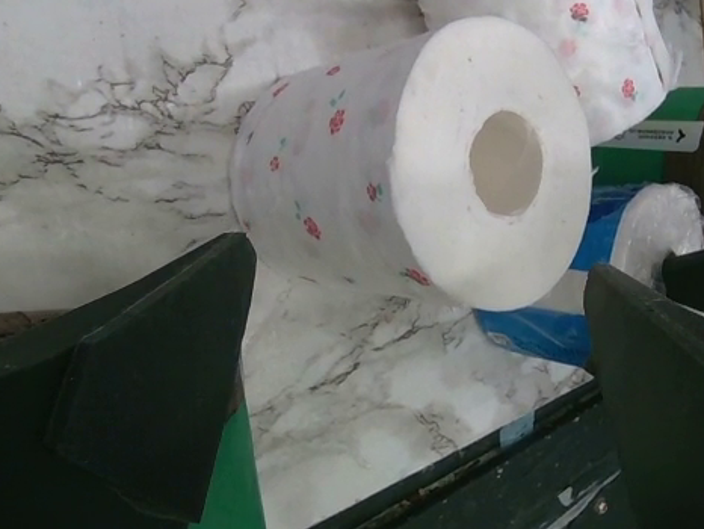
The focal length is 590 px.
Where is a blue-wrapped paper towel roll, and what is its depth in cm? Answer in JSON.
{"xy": [639, 225], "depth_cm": 29.9}
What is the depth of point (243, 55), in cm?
26.7
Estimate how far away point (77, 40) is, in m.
0.221
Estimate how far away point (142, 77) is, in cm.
23.7
